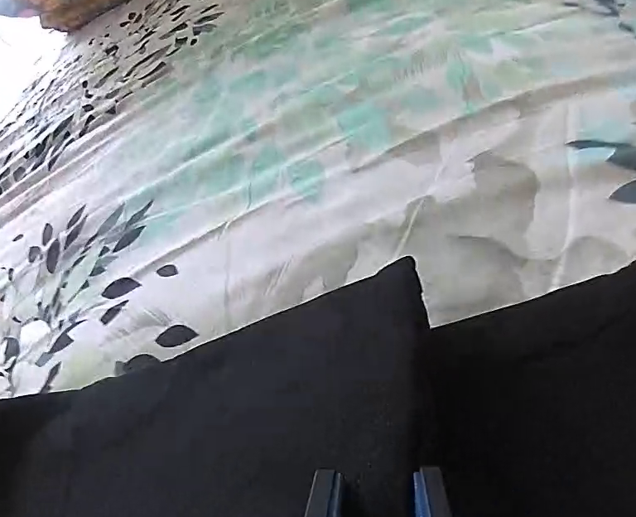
- What's the distance to the surface at 382,221 from the camera position? [centimeters] Roughly is fine. Leave out the unit.
= 27
- What's the camera's distance to the surface at 383,42? [centimeters] Roughly is fine. Leave out the unit.
= 41
- Distance between the surface at 382,221 and the surface at 3,229 please
[centimeters] Roughly is fine. Leave out the unit.
= 50
- How much distance separates the camera from the surface at 3,229? [centimeters] Roughly is fine. Leave out the unit.
= 54
- Measure how far the surface at 481,437 and the surface at 383,42 are from each other. [centimeters] Roughly is fine. Leave out the unit.
= 34
